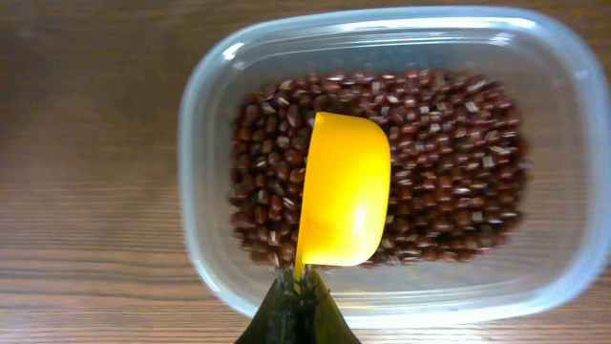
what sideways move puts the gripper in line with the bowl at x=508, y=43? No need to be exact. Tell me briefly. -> Approximately 85 mm to the right.
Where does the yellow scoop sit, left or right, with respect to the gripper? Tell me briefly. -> right
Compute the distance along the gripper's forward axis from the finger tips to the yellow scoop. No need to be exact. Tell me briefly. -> Estimated 21 mm.
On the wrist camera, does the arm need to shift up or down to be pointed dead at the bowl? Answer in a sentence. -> Go up to aim at the bowl.
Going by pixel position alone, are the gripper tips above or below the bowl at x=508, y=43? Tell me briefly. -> The gripper tips appear below the bowl at x=508, y=43 in the image.
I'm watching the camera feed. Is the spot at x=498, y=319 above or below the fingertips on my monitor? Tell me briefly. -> In the image, the spot at x=498, y=319 is below the fingertips.
